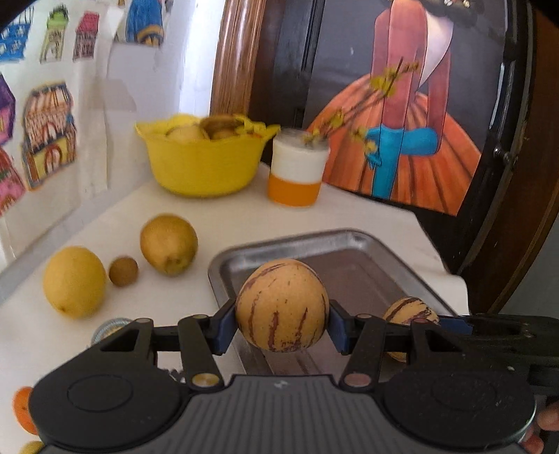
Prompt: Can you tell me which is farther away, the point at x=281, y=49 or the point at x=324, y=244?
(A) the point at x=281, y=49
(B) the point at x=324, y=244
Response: (A)

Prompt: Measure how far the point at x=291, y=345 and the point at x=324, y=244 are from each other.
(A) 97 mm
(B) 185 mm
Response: (B)

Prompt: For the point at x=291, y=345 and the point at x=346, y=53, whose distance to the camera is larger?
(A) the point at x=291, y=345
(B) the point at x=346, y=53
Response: (B)

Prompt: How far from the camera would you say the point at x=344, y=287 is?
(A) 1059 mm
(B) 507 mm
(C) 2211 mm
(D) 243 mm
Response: (D)

